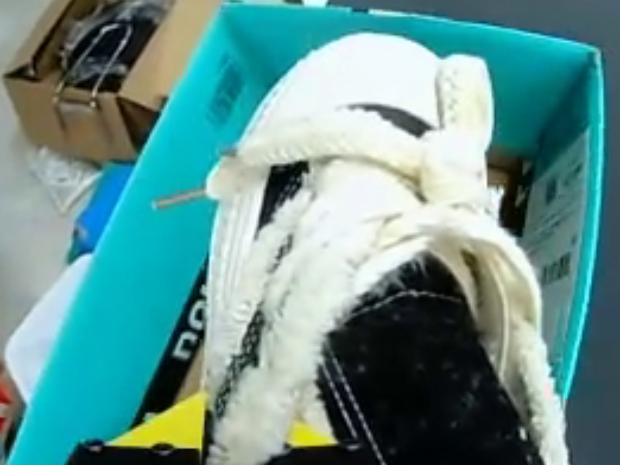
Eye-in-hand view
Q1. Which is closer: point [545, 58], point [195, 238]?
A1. point [545, 58]

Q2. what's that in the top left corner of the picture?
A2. an open brown cardboard box

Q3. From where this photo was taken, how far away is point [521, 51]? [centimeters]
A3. roughly 23.3 cm

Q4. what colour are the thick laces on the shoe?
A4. cream or off-white

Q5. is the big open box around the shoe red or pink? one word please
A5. teal

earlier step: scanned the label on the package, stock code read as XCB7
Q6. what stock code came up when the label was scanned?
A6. XCB7

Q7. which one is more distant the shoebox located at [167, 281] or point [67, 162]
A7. point [67, 162]

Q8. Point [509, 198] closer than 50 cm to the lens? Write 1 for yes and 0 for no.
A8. 1

